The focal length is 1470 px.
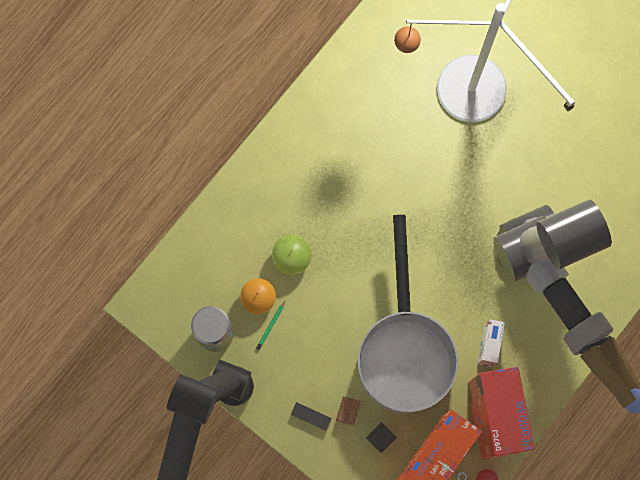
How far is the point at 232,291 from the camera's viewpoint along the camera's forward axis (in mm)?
2605

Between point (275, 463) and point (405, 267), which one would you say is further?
point (275, 463)

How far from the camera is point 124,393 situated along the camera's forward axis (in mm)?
3344

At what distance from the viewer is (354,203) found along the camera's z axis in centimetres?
263.3

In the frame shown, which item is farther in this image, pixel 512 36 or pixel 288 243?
pixel 288 243

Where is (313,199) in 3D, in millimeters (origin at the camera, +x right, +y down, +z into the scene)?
(-12, -73, 2635)

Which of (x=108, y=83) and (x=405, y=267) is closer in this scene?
(x=405, y=267)

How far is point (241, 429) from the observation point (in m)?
3.330

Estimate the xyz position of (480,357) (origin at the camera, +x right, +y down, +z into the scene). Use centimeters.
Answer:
(27.8, 20.3, 253.9)

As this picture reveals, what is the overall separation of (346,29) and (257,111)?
80.0 centimetres

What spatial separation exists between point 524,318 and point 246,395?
20.04 inches

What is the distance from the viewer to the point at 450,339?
8.184ft

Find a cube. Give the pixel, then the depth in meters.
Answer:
(381, 437), 2.521 meters

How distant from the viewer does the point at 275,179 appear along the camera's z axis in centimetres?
264.1

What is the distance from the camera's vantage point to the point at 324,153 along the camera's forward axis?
2650 mm

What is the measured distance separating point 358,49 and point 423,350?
0.563 metres

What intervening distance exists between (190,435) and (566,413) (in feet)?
4.990

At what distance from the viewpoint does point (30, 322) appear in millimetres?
3373
